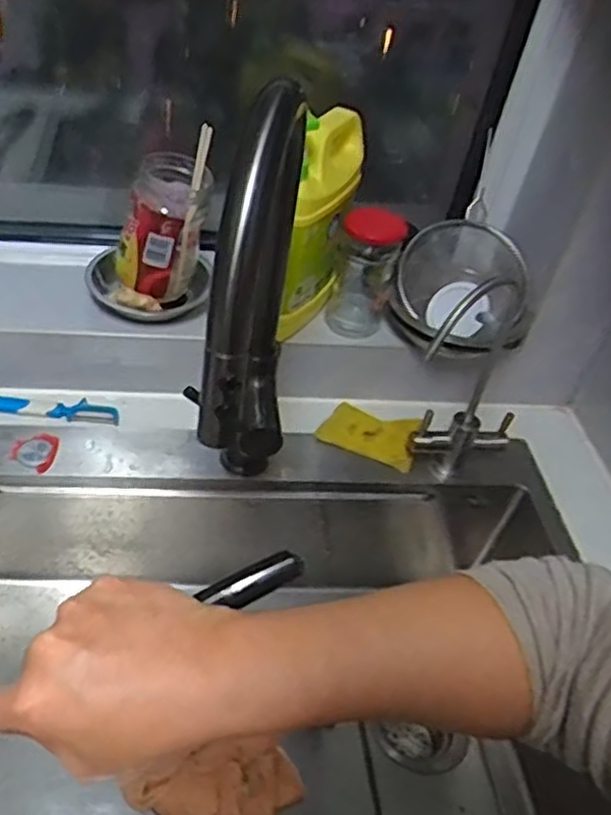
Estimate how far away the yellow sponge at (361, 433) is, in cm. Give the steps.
Opposite edges: (314, 436), (412, 457)
Physical size: about 11.7 cm
Size in the image = sqrt((412 - 314)^2 + (457 - 436)^2) = 100 px
Focal length: about 720 px
Distance from the camera = focal length * physical size / size in the image = 720 * 11.7 / 100 = 84.2 cm
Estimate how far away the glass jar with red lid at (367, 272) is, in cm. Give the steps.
Opposite edges: (382, 207), (339, 335)
Physical size: about 15.1 cm
Size in the image = sqrt((382 - 339)^2 + (335 - 207)^2) = 135 px
Distance from the camera = focal length * physical size / size in the image = 720 * 15.1 / 135 = 80.5 cm
